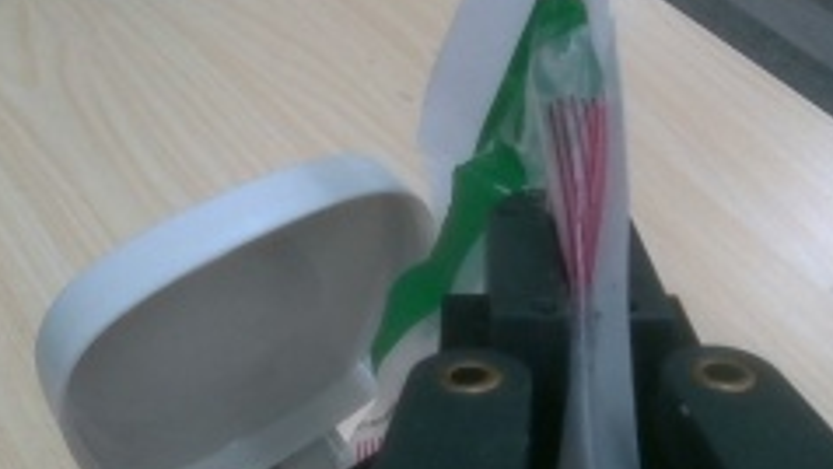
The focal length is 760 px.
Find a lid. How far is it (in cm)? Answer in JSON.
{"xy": [204, 341], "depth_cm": 13.2}
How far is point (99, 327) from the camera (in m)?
0.11
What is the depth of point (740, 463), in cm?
5.9
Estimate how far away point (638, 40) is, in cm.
47.6
